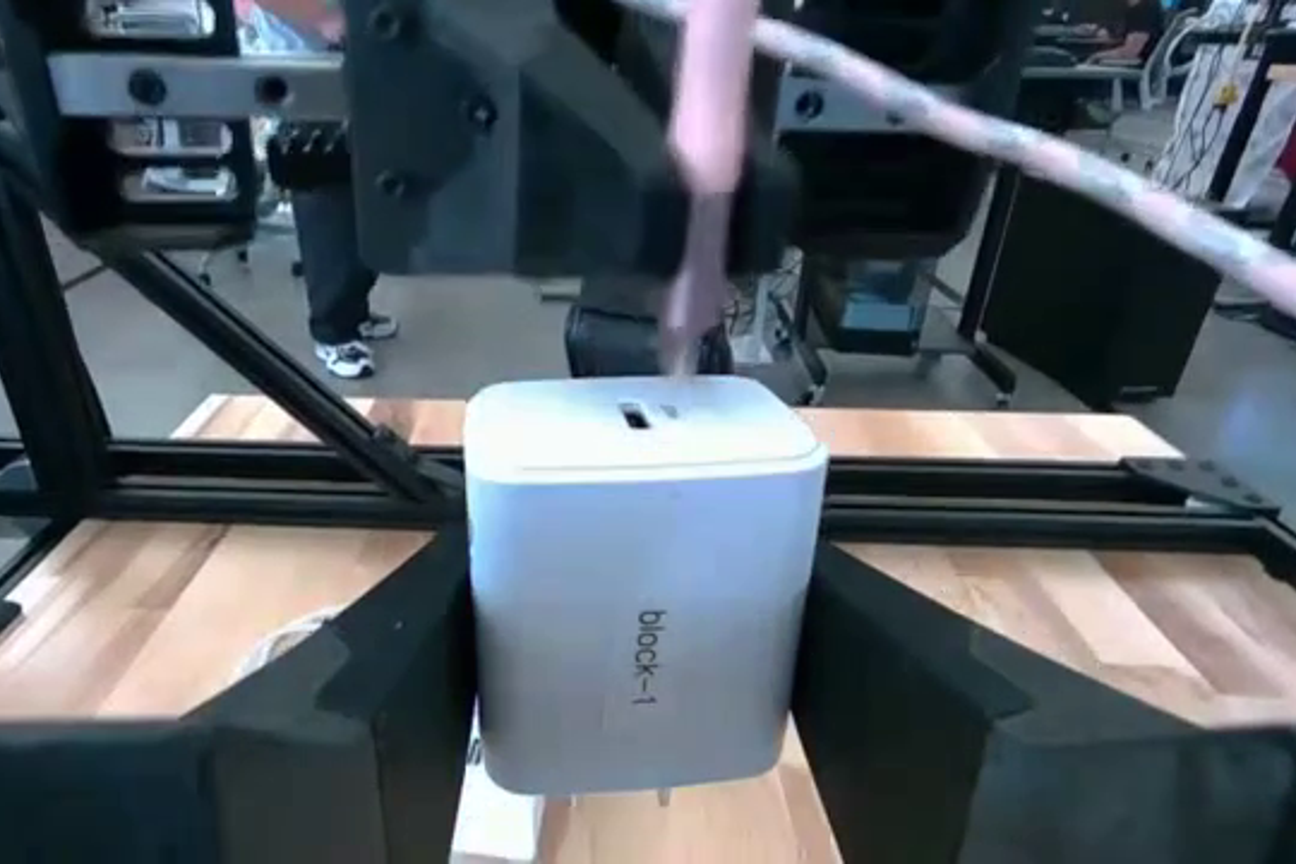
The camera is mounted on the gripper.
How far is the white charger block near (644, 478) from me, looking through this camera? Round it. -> ~3 inches
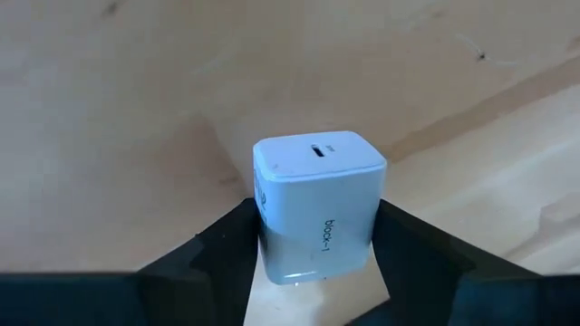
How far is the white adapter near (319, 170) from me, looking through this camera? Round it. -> ~3 inches
